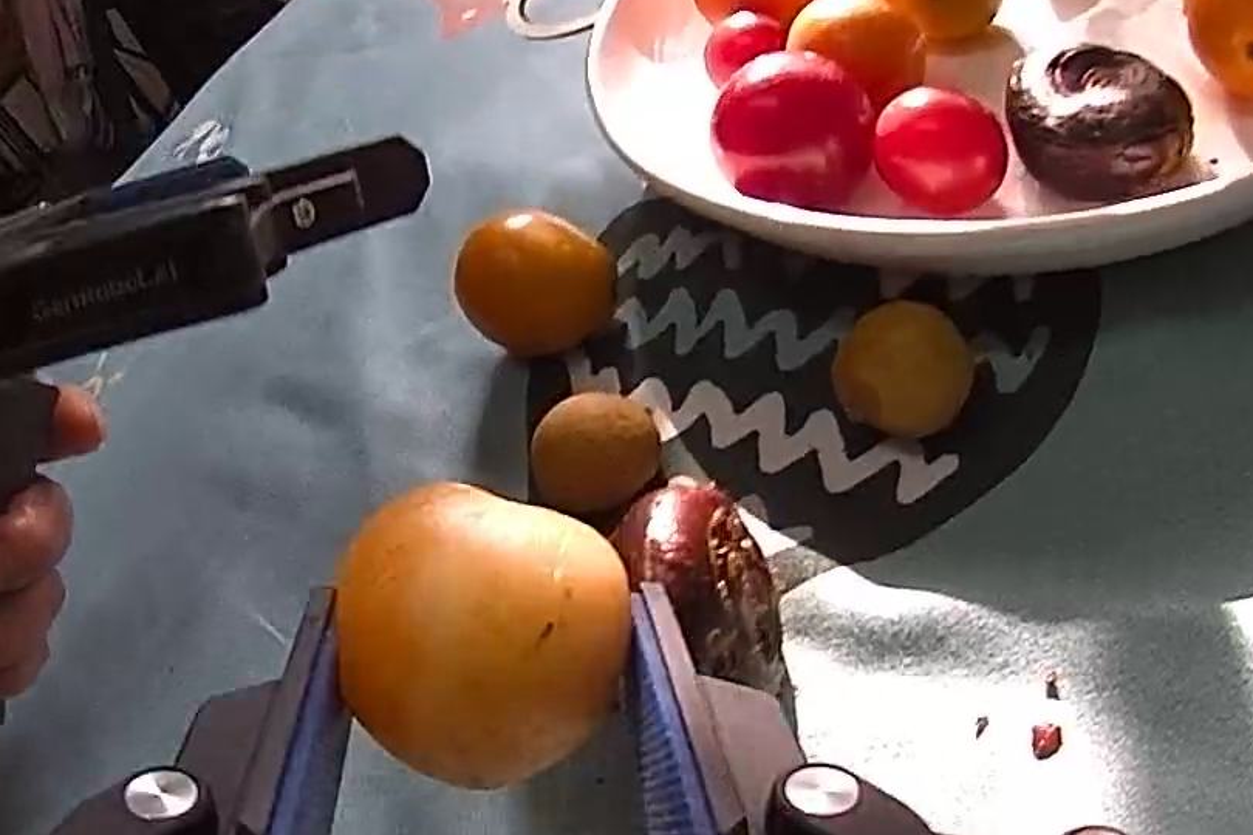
> How wide is the large yellow-orange fruit at (477, 610) where the fingers would close on it? (Unit: millimetres)
37
> what is distance between the red tomato at (941, 143) and the large yellow-orange fruit at (477, 610)
(Unit: millimetres)
147
